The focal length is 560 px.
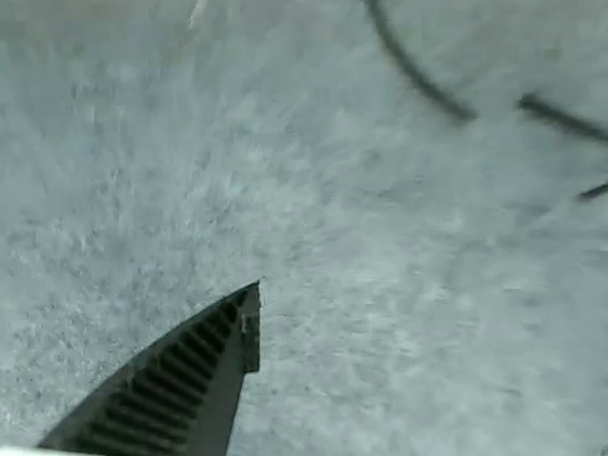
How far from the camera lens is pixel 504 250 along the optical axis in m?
0.24

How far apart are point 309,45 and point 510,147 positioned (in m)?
0.10

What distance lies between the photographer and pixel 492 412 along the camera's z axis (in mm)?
246

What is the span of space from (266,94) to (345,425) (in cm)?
15.4

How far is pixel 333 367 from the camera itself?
25.5 centimetres

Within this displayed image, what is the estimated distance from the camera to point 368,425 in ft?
0.83

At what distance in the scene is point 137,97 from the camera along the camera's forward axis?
260mm

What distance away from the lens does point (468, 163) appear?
242 mm

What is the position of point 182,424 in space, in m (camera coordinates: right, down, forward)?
(-0.020, 0.032, 0.091)

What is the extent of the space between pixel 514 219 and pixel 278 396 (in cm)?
13.1

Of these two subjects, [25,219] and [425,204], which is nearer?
[425,204]

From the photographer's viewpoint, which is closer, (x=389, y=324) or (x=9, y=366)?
(x=389, y=324)

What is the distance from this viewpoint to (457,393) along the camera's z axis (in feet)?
0.81

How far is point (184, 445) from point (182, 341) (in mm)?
25

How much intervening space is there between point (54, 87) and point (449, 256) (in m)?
0.20

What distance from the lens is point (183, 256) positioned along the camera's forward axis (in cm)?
26.2

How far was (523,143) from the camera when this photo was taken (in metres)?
0.24

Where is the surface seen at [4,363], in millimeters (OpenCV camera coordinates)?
(-151, 69, 278)

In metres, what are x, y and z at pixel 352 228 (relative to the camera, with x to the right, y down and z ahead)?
(0.022, 0.000, 0.250)

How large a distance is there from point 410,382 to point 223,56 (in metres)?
0.17
